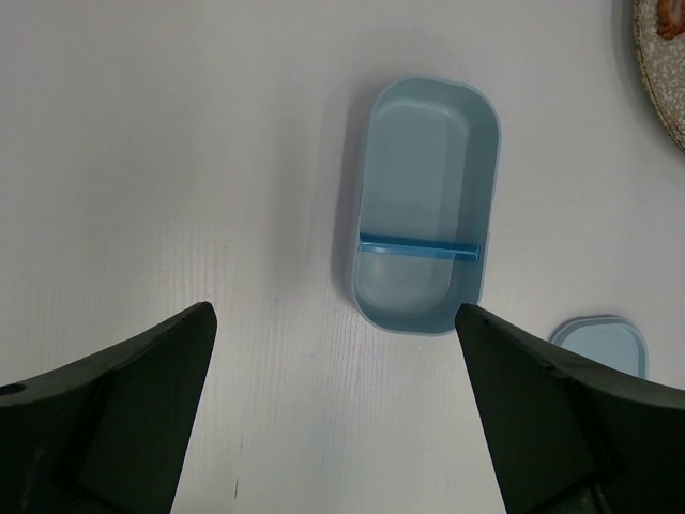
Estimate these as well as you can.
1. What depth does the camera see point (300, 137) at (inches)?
12.8 in
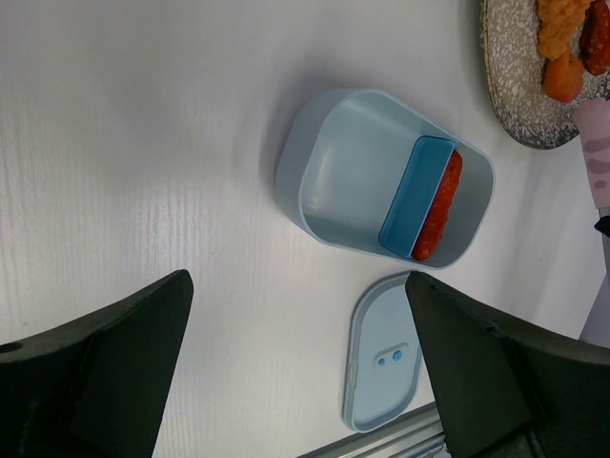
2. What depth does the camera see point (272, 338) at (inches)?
11.9 in
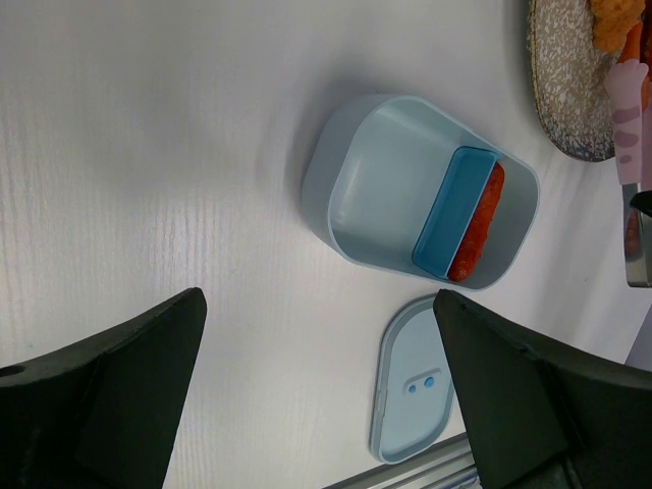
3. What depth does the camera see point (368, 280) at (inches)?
12.0 in
